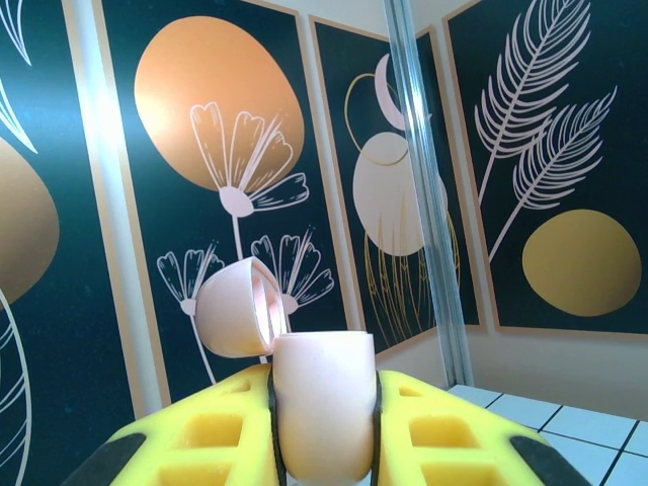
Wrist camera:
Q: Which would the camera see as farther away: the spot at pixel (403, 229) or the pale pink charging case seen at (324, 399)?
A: spot at pixel (403, 229)
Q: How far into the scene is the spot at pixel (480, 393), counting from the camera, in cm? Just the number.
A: 74.7
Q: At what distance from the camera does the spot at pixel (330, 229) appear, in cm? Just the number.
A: 68.8
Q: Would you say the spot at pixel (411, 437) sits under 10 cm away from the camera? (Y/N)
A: Y
